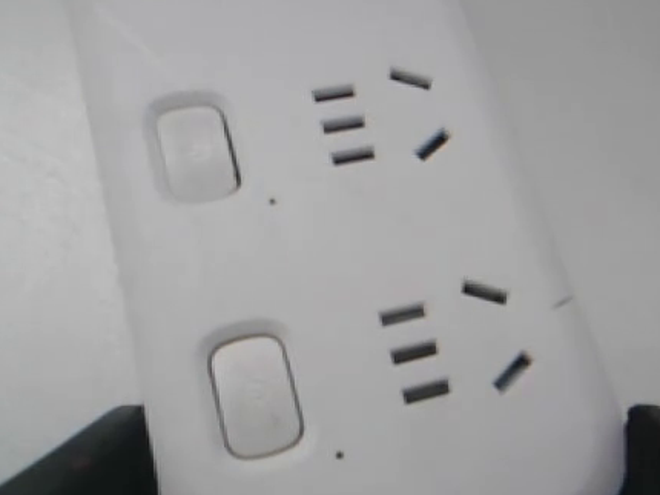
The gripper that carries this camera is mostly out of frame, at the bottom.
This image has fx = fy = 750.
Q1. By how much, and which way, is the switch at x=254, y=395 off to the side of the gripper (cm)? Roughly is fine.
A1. 2 cm left

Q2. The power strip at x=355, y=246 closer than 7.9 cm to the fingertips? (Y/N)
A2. Y

